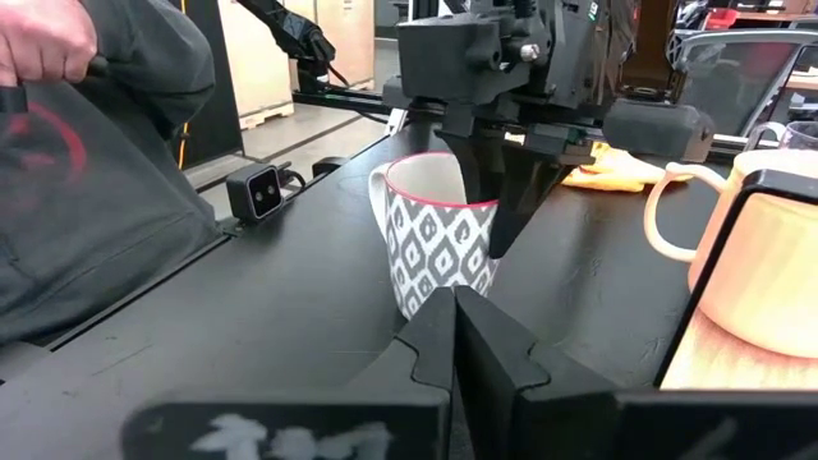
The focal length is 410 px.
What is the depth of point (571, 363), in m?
0.064
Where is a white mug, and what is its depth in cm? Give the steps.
Pixel: (435, 249)
Edges: (386, 243), (492, 217)
Apparent span = √((492 - 386)² + (243 - 217)²) = 109 px
Physical span ≈ 7.1 cm
Distance = focal length · physical span / apparent span = 410 · 7.1 / 109 = 26.7 cm
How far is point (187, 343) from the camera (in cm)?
27.6
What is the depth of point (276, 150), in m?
2.912
